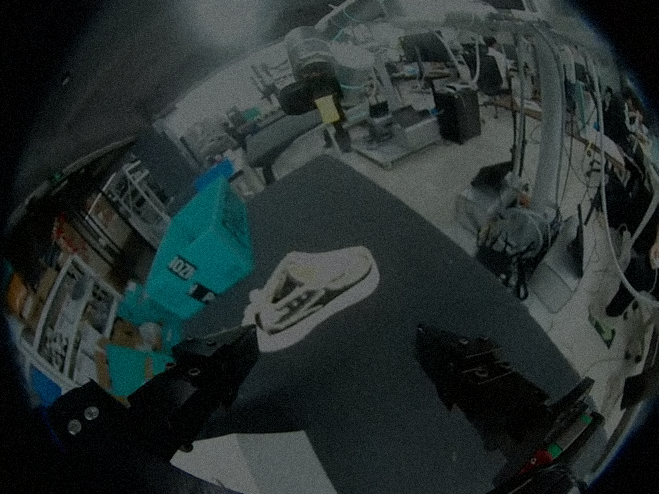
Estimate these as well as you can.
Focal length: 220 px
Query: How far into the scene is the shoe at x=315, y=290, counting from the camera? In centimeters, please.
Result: 29.7 centimeters
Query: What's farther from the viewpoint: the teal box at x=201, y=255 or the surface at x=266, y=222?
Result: the surface at x=266, y=222
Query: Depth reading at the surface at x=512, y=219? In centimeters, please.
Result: 76.9 centimeters
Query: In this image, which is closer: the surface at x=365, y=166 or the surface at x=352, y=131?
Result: the surface at x=365, y=166
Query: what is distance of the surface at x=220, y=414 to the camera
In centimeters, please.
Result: 29.0 centimeters
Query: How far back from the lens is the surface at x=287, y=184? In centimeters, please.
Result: 74.5 centimeters
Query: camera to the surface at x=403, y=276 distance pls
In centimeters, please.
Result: 35.2 centimeters
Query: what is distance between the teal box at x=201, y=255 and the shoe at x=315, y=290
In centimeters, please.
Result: 30.3 centimeters
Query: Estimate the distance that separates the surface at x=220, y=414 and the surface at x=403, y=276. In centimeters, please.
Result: 43.6 centimeters
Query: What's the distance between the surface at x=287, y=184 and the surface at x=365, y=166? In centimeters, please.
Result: 152.3 centimeters
